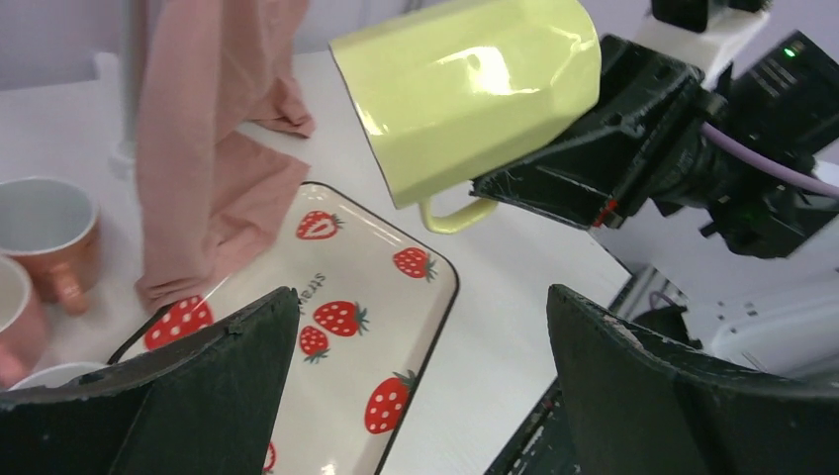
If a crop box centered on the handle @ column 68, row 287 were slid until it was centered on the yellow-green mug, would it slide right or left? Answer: Right.
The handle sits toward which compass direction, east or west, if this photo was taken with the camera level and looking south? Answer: East.
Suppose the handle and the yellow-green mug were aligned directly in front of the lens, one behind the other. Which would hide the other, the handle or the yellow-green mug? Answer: The yellow-green mug.
